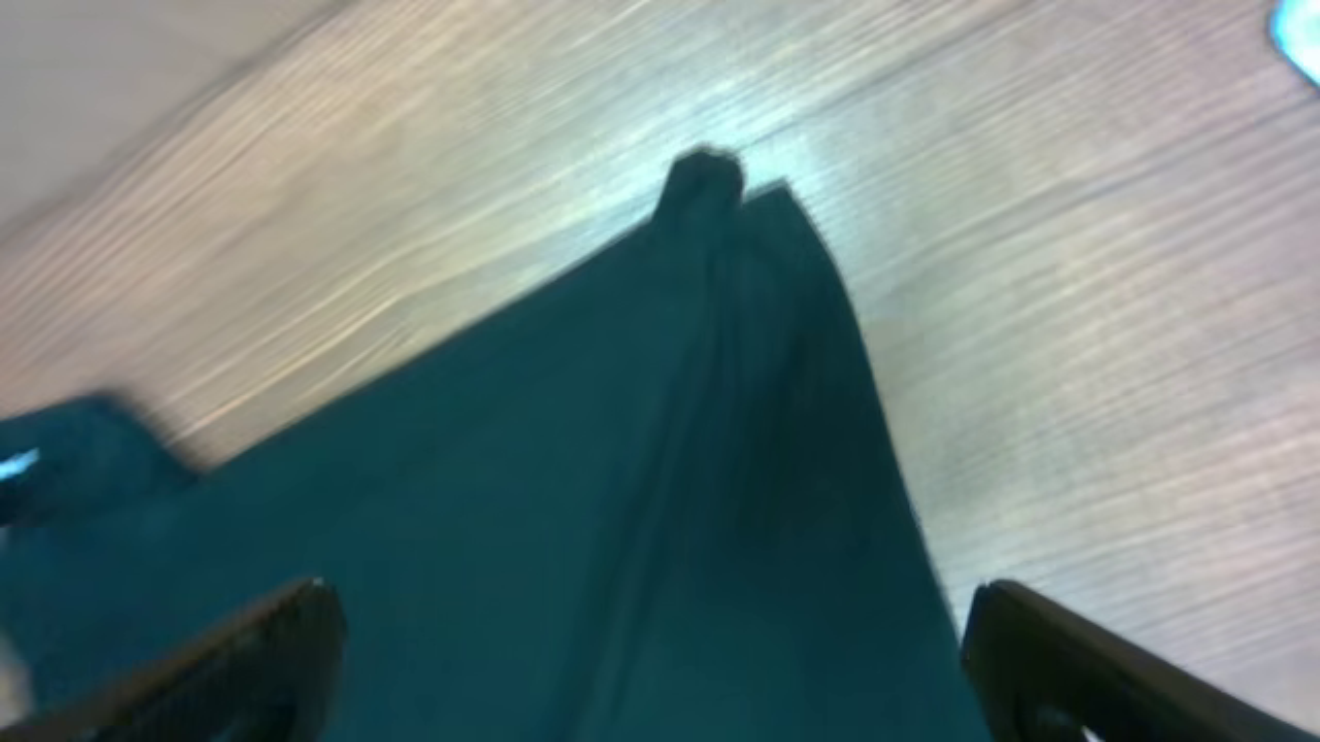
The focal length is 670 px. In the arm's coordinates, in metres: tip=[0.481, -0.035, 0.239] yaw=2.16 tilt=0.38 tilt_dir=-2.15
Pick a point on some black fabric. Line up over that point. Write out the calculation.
Black fabric: at (592, 512)
Spot straight below the gripper: (733, 398)
Gap right in the image ~ -0.075 m
Gap up in the image ~ -0.063 m
Image right, in the arm's axes = (cos(yaw), sin(yaw)) = (cos(2.16), sin(2.16)) = (-0.556, 0.831)
Image up, in the arm's axes = (-sin(yaw), cos(yaw)) = (-0.831, -0.556)
Move = gap right * image right + gap up * image up = -0.075 * (-0.556, 0.831) + (-0.063) * (-0.831, -0.556) = (0.094, -0.027) m
Target = tip + move = (0.481, -0.035) + (0.094, -0.027) = (0.575, -0.062) m
Length of the move = sqrt(0.094**2 + (-0.027)**2) = 0.098 m
Lined up before the move (within 0.02 m)? 0.098 >= 0.02, so no
